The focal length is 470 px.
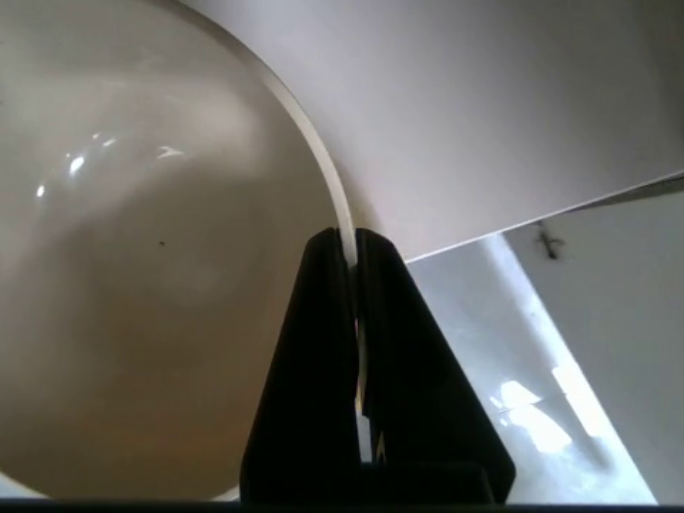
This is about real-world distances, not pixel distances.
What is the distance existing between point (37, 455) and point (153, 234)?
89 millimetres

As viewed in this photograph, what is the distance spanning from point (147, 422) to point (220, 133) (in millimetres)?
111

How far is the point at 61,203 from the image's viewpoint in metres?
0.174

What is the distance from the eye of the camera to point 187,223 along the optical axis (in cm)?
17.9

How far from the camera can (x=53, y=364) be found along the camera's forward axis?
174mm

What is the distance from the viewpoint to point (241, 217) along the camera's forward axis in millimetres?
173

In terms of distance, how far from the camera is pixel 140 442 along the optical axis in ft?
0.546

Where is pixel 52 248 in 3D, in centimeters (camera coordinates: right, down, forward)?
(-11.5, -0.3, 17.6)

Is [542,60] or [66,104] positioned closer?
[66,104]

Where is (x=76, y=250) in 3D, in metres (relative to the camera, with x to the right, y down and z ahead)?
(-0.107, -0.003, 0.179)

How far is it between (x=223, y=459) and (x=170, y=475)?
0.022 m

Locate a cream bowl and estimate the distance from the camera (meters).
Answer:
(74, 257), 0.180 meters

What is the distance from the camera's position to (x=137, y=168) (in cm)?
17.5

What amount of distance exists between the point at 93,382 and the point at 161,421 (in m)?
0.033

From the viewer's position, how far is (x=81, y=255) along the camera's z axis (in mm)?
180

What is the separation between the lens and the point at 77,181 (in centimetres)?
17.4

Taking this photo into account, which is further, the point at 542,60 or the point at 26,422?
the point at 542,60
